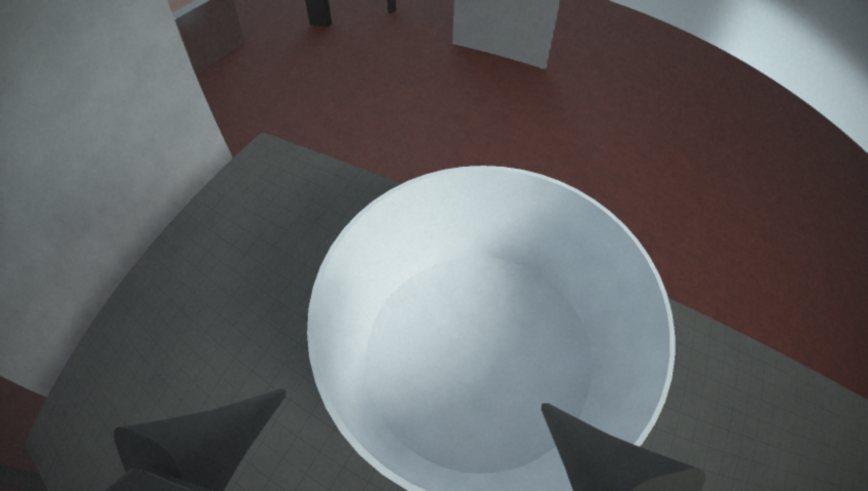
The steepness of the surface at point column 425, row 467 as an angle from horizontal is 76°.
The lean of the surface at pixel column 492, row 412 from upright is 90°.
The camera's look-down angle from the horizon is 56°.
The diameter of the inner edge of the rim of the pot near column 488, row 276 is 21 centimetres.
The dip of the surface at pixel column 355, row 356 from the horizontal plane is 75°.
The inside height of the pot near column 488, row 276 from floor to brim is 10 centimetres.
